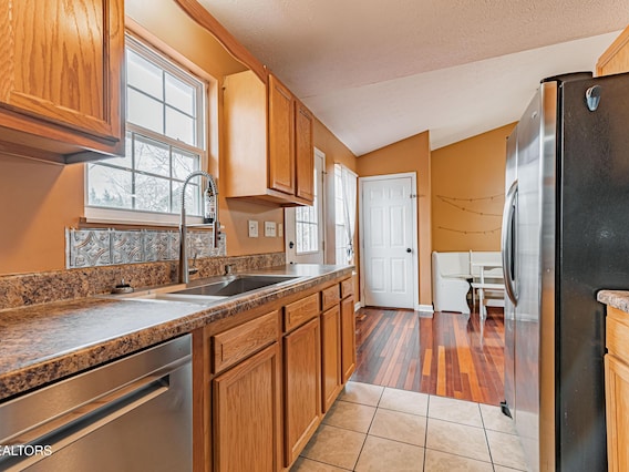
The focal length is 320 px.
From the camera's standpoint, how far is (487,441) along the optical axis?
5.86 ft

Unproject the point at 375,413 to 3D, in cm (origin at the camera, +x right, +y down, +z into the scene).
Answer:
(39, 113, 205)

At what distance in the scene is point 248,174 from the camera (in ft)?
6.33

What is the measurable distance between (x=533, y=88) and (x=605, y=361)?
4.02m

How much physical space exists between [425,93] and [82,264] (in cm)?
352

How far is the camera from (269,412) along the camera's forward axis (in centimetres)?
125

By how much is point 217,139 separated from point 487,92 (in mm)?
3497

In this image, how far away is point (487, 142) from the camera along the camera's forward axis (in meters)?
5.52

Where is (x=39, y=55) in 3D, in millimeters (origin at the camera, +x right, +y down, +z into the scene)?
(-706, -461, 806)

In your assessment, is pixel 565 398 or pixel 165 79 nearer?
pixel 565 398

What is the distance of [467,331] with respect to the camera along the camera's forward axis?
12.6 ft

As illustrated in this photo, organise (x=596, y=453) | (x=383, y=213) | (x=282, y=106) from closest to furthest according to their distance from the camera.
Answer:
(x=596, y=453) < (x=282, y=106) < (x=383, y=213)

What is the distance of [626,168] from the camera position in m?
1.20

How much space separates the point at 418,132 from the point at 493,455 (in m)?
4.19

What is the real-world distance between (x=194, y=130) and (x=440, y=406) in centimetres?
235

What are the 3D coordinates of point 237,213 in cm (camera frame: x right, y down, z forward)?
(-51, -15, 210)

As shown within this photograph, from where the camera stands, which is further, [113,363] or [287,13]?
[287,13]

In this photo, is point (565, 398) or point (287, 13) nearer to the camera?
point (565, 398)

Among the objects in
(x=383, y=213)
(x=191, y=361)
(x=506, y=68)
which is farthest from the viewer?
(x=383, y=213)

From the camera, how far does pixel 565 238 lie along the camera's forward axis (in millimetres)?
1226

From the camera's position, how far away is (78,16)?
0.89 metres

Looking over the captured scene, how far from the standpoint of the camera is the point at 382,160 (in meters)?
5.11

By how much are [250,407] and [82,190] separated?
1.02 metres
